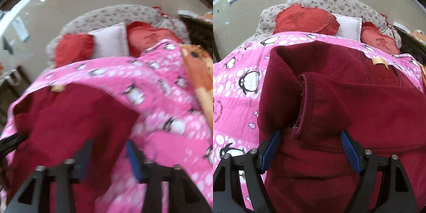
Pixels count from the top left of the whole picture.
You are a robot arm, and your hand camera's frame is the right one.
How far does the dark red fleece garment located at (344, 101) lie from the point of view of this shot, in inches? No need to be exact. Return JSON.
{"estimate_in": 5}

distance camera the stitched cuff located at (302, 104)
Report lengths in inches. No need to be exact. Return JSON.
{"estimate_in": 4}

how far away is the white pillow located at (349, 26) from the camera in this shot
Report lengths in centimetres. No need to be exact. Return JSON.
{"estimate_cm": 50}

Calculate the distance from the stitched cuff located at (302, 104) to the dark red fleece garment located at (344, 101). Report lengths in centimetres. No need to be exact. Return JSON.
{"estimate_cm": 5}

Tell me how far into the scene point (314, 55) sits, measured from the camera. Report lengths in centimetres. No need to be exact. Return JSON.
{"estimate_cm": 15}

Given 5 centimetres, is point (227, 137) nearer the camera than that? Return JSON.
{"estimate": false}

